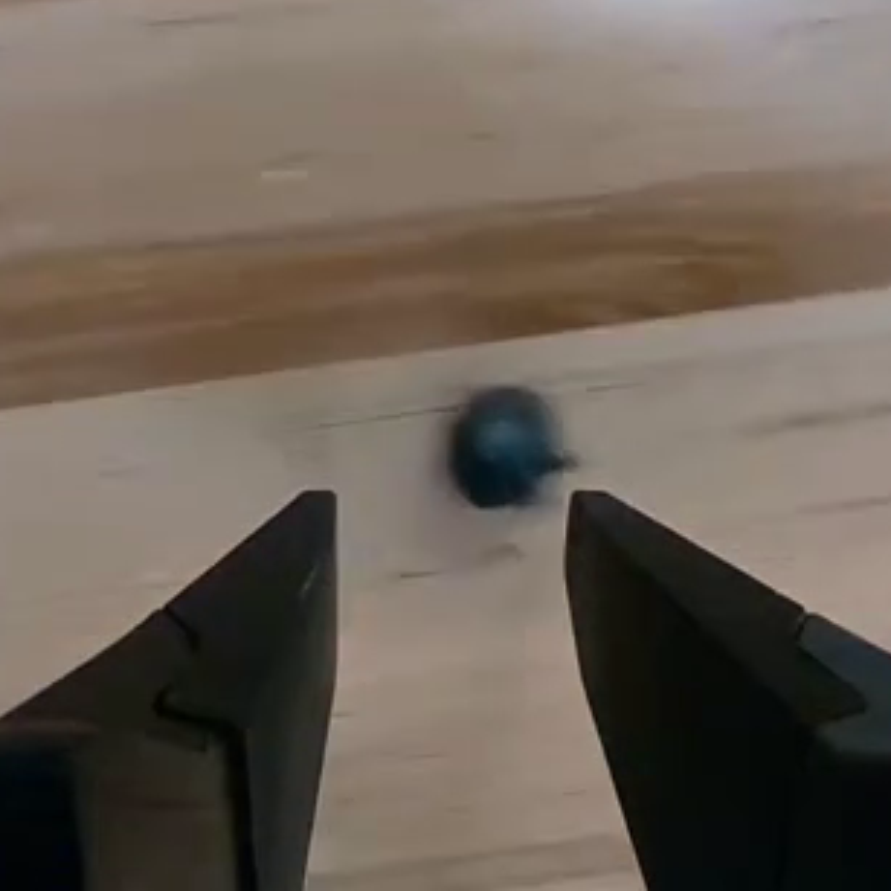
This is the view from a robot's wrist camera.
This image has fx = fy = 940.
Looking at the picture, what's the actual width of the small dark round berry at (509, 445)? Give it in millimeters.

about 15 mm

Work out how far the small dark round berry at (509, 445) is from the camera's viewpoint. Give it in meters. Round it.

about 0.12 m

